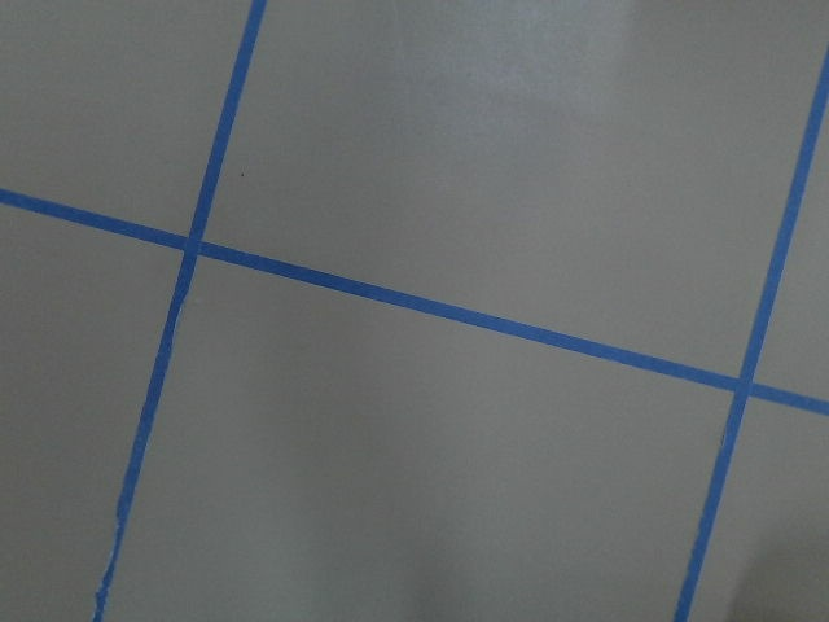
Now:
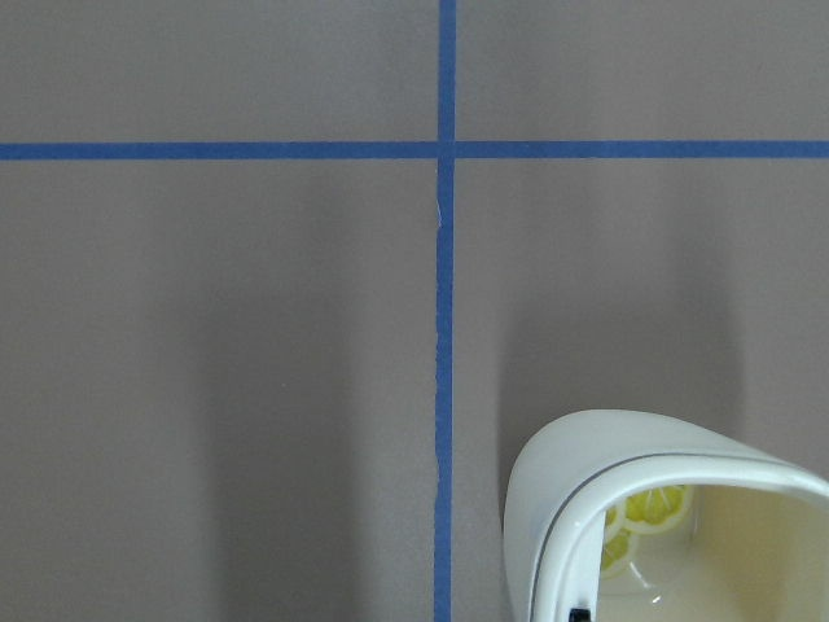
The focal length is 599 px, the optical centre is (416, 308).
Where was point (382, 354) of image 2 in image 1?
[650, 539]
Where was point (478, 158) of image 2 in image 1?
[768, 400]
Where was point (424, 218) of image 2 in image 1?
[712, 437]
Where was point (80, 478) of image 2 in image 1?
[371, 580]
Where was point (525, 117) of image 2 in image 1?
[813, 377]
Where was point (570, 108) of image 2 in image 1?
out of view
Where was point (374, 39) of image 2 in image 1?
[710, 283]
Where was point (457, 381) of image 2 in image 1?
[705, 576]
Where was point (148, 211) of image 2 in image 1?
[487, 374]
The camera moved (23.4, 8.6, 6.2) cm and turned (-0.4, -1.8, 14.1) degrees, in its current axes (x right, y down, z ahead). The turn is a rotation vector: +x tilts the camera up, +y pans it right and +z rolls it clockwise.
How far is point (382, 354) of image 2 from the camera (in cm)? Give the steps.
Match in image 1: (650, 539)
Lens distortion: small
Without the rotation = (650, 539) rotated by (0.4, 1.8, -14.1) degrees = (721, 471)
Parallax in x = 721 - 382 = 339 px
Pixels from centre = 721 - 416 = 305 px
Depth = (focal length · move right - pixels from centre · move ahead) / parallax = (599 · 23.4 - 305 · 6.2) / 339 = (14016.6 - 1891) / 339 = 12125.6 / 339 = 35.8 cm
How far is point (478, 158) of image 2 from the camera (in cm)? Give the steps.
Match in image 1: (768, 400)
Lens distortion: small
Without the rotation = (768, 400) rotated by (0.4, 1.8, -14.1) degrees = (805, 305)
Parallax in x = 805 - 478 = 327 px
Pixels from centre = 805 - 416 = 389 px
Depth = (focal length · move right - pixels from centre · move ahead) / parallax = (599 · 23.4 - 389 · 6.2) / 327 = (14016.6 - 2411.8) / 327 = 11604.8 / 327 = 35.5 cm
